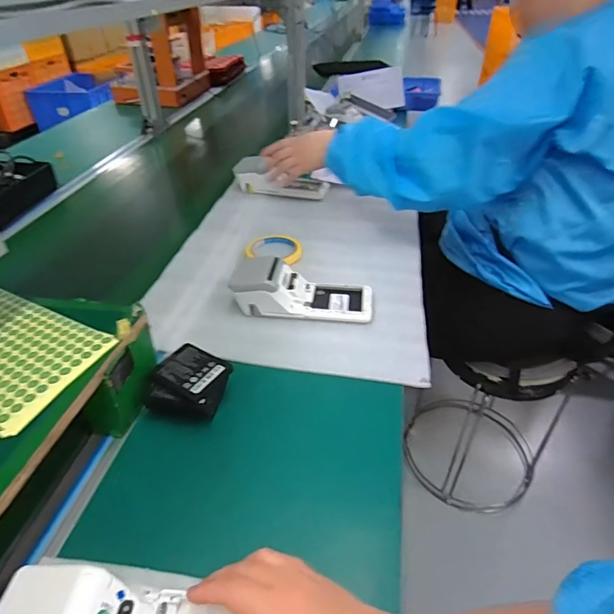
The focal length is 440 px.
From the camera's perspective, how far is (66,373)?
1.333 feet

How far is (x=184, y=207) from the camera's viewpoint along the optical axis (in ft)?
4.405

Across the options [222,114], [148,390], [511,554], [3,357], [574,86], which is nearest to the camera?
[3,357]

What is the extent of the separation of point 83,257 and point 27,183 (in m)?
0.187

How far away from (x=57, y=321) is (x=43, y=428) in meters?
0.138

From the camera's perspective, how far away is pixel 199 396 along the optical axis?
46.6 cm

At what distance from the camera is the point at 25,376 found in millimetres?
403

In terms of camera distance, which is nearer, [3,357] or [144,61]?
[3,357]

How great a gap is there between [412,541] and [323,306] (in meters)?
0.935

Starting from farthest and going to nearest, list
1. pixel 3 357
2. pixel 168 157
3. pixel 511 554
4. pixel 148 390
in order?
1. pixel 168 157
2. pixel 511 554
3. pixel 148 390
4. pixel 3 357

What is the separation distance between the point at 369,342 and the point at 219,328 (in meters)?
0.215

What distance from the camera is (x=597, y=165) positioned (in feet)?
2.144

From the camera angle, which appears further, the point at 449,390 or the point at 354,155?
the point at 449,390

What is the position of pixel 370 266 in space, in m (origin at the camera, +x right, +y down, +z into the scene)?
(0.108, -0.070, 0.748)

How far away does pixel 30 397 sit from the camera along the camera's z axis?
1.257 feet

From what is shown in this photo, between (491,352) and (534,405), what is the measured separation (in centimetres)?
64.6

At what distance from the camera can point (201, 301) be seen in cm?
65.0

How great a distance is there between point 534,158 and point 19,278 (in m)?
0.969

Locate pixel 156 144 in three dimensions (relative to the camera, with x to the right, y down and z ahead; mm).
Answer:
(-457, -494, 1322)

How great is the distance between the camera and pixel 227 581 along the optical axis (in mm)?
315

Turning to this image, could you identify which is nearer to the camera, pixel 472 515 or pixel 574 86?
pixel 574 86

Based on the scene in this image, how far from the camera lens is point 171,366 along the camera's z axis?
19.58 inches

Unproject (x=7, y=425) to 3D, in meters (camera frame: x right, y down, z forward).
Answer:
(-0.248, 0.098, 0.361)
